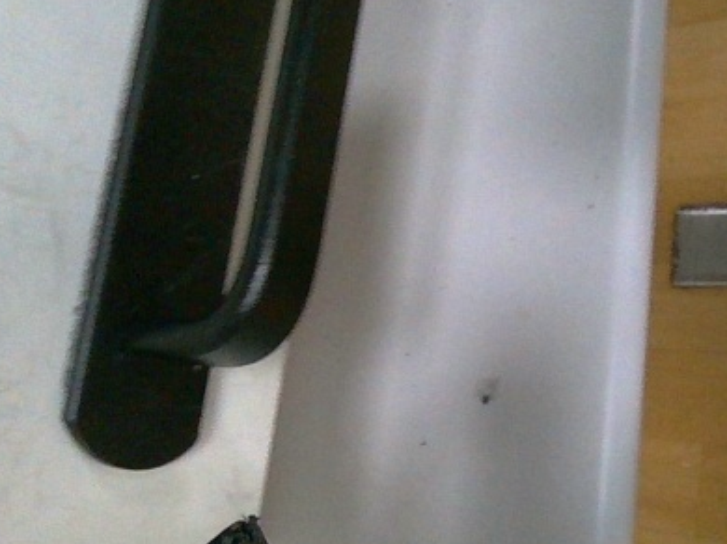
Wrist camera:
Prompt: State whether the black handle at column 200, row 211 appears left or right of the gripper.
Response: left

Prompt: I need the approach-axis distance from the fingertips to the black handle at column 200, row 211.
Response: 63 mm

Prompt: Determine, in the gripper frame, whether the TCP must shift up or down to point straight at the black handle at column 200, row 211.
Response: up

